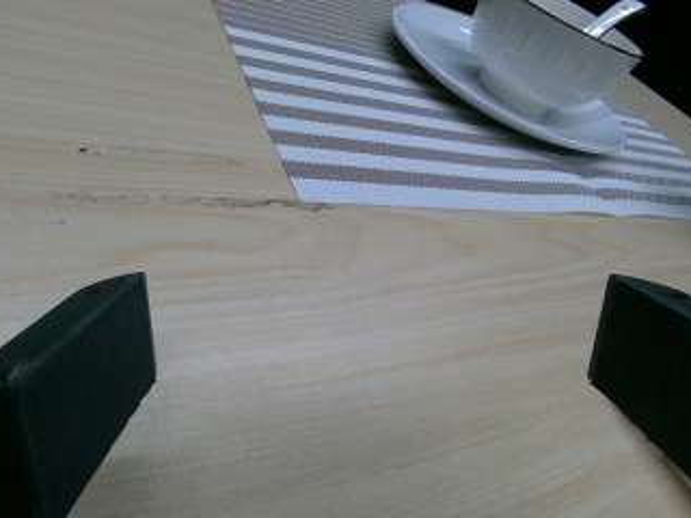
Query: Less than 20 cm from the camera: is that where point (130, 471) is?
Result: Yes
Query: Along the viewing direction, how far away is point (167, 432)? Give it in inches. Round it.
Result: Looks like 4 in.
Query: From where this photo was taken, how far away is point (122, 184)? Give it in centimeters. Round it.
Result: Its depth is about 16 cm.
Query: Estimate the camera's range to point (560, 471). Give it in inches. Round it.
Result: Somewhere near 6 in.
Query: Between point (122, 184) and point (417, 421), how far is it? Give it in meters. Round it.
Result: Estimated: 0.12 m.
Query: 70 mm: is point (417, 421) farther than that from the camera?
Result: Yes
